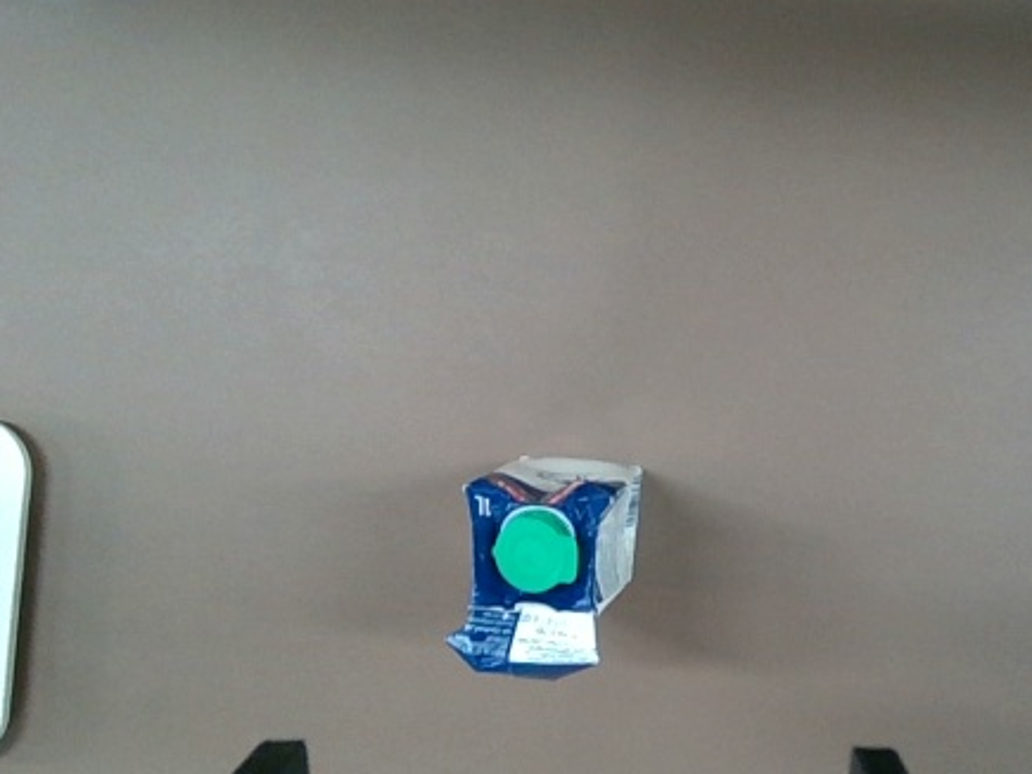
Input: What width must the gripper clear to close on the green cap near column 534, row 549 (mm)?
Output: 34 mm
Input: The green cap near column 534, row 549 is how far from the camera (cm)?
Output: 36.6 cm
